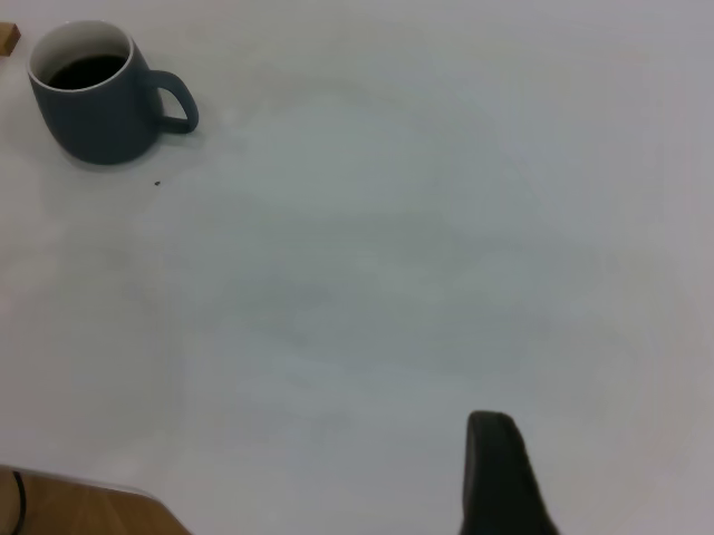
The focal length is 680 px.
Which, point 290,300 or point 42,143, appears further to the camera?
point 42,143

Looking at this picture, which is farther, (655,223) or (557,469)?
(655,223)

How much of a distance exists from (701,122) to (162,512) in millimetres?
566

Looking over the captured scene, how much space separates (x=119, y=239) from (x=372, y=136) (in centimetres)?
23.6

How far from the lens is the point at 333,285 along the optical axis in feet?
1.76

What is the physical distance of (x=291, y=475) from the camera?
46.1 cm

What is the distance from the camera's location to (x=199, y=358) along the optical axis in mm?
503

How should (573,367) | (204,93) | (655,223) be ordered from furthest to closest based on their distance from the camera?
(204,93)
(655,223)
(573,367)

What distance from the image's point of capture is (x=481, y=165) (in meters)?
0.60

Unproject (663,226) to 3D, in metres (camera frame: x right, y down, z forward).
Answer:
(0.260, -0.039, 0.570)

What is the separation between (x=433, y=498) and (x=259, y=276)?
8.37 inches

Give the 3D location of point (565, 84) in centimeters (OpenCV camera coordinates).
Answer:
(20.4, -18.1, 65.2)

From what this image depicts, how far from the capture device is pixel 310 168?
23.38 inches

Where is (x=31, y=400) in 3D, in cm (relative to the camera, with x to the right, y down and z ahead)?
(-22.5, 9.0, 48.4)

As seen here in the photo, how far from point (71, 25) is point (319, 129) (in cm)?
22.2

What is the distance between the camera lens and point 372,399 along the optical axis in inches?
19.26

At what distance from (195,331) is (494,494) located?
43.8cm

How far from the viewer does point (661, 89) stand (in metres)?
0.65

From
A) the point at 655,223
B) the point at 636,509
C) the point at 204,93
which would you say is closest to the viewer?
the point at 636,509

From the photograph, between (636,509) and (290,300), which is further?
(290,300)

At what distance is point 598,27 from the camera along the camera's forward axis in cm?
69.3

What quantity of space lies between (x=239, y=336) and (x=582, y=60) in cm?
43.1

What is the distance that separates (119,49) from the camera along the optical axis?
1.869 feet
